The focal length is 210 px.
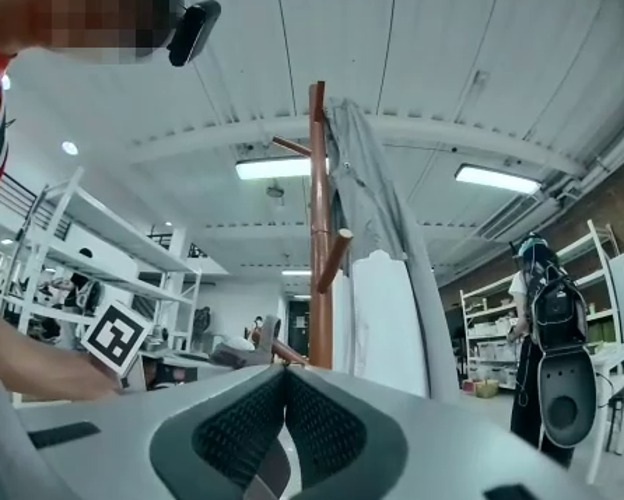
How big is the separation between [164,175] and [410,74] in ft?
8.98

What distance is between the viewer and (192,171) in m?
2.14

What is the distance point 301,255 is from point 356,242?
382.1cm

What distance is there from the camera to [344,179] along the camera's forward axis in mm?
372

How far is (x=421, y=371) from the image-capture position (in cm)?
22.7

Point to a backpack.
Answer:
(554, 342)

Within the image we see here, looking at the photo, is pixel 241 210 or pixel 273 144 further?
pixel 241 210

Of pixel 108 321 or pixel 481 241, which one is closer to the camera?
pixel 108 321

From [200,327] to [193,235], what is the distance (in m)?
2.28

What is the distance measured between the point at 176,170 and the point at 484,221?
4.52m

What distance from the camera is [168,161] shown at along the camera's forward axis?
6.440ft

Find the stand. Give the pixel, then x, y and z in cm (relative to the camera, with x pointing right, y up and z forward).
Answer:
(319,230), at (1.2, 3.0, 32.3)

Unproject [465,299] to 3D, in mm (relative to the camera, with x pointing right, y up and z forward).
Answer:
(3035, -946, 3706)

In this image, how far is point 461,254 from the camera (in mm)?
4065

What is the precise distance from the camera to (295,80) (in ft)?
4.56

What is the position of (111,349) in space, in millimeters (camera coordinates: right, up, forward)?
(-224, -114, 164)

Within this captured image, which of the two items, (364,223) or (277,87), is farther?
(277,87)

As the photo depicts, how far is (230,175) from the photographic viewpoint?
2266 mm

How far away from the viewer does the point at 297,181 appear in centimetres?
241.0
